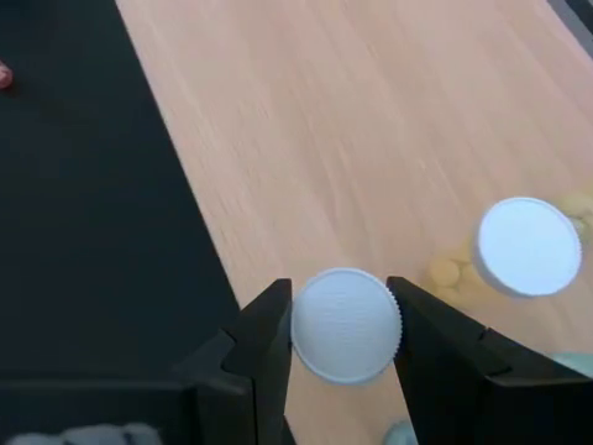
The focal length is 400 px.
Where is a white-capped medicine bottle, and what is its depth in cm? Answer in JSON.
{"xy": [346, 324], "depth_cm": 9.1}
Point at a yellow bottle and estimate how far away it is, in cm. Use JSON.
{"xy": [530, 249], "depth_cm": 10.2}
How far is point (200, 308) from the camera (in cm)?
30.3
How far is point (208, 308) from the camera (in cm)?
30.3
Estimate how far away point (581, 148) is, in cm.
17.4
